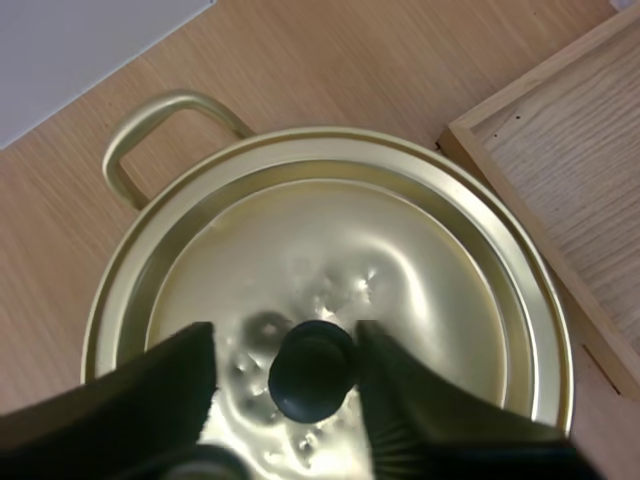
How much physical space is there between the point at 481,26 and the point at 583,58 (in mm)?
57

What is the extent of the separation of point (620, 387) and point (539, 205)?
9.8 cm

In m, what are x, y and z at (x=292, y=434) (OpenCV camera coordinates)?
(-0.012, 0.068, 0.134)

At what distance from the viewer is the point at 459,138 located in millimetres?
192

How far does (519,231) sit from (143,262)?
0.449 ft

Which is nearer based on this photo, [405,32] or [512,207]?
[512,207]

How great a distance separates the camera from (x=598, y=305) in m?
0.179

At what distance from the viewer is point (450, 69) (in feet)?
0.723

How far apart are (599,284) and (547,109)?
95 mm

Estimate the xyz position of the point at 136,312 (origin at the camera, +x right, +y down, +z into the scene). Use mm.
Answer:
(-71, 28, 145)

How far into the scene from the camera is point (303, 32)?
0.230 meters

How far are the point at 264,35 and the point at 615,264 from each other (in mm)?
231

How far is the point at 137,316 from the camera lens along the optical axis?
145 millimetres

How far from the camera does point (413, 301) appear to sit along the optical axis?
0.138 m

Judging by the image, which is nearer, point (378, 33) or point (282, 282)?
point (282, 282)

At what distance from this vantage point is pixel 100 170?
0.232 metres

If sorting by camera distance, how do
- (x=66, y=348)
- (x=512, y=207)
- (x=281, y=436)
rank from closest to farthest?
(x=281, y=436)
(x=512, y=207)
(x=66, y=348)

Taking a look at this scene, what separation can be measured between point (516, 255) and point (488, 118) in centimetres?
9.0

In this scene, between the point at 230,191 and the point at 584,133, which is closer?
the point at 230,191

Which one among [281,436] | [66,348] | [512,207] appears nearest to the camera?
[281,436]

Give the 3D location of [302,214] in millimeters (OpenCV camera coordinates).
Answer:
(-9, -9, 149)

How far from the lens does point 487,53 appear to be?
0.220 meters

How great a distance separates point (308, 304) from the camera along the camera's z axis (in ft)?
0.460
